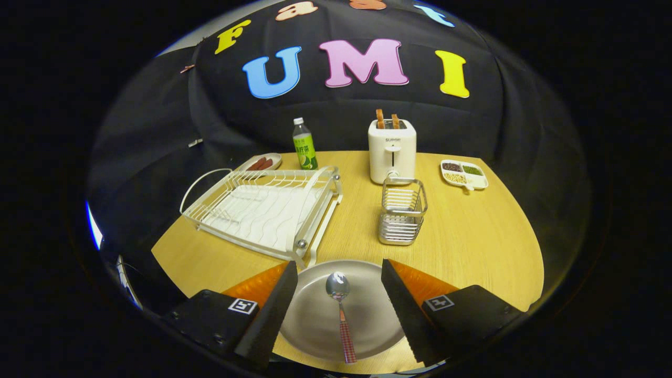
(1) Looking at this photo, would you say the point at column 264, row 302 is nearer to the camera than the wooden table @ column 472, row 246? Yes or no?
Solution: Yes
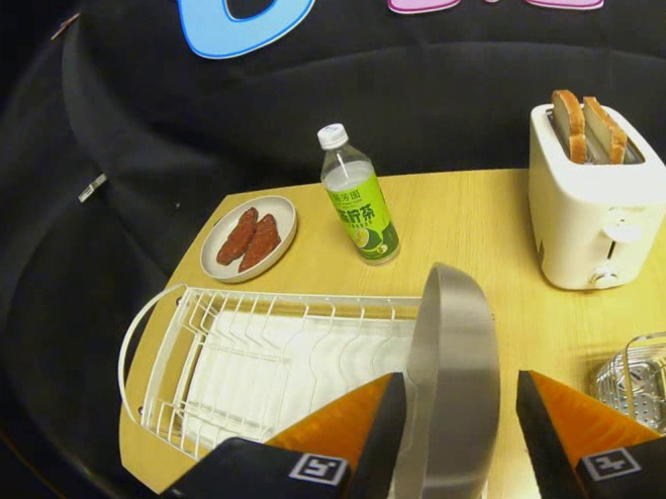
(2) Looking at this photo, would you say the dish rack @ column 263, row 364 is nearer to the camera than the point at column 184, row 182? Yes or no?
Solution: Yes
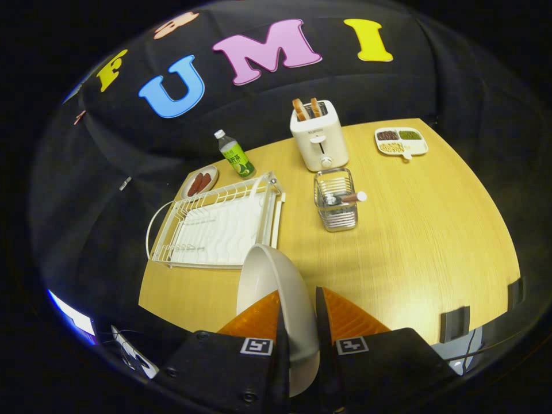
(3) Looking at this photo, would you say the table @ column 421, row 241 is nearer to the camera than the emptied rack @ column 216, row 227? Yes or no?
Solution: Yes
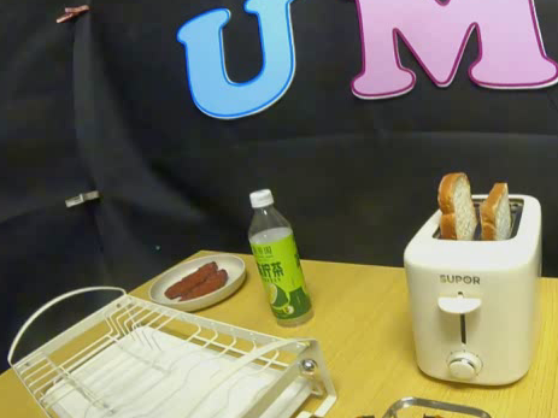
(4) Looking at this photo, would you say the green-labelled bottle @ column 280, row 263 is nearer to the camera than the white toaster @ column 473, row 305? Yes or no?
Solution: No
